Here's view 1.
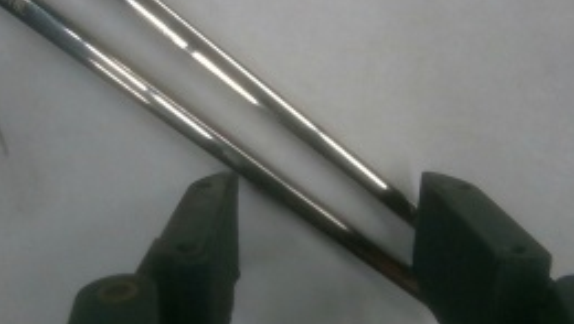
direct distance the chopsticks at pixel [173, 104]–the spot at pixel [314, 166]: 4 cm
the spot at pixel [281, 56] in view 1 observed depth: 11 cm
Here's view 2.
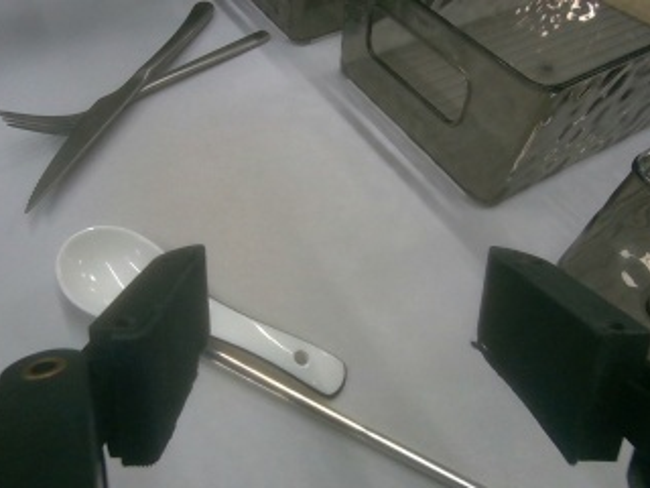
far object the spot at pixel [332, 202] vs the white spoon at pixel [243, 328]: the spot at pixel [332, 202]
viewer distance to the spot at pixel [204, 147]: 26 cm
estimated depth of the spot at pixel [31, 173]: 24 cm
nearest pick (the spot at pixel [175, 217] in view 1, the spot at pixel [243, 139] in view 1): the spot at pixel [175, 217] in view 1
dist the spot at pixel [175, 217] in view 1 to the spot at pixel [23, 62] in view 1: 6 cm
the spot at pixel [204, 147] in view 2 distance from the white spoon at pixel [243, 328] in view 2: 12 cm
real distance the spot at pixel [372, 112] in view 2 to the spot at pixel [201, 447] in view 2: 22 cm
